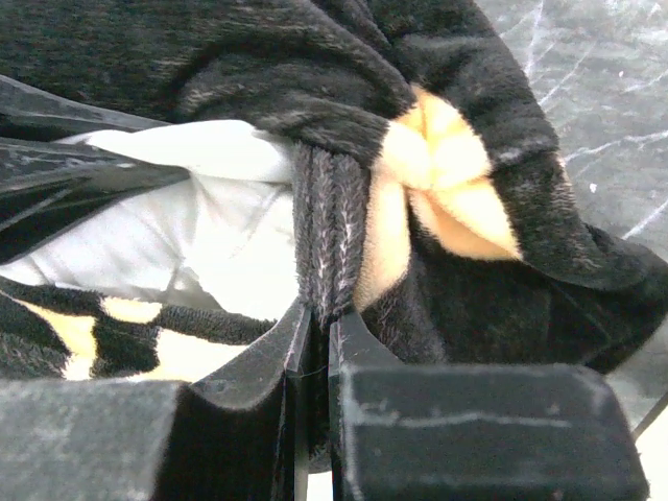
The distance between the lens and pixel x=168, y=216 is 16.8 centimetres.
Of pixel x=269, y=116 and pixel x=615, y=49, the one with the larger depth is pixel x=615, y=49.
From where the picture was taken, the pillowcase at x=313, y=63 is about 15.5 centimetres away.
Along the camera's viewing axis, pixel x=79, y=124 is 13.9 centimetres out.
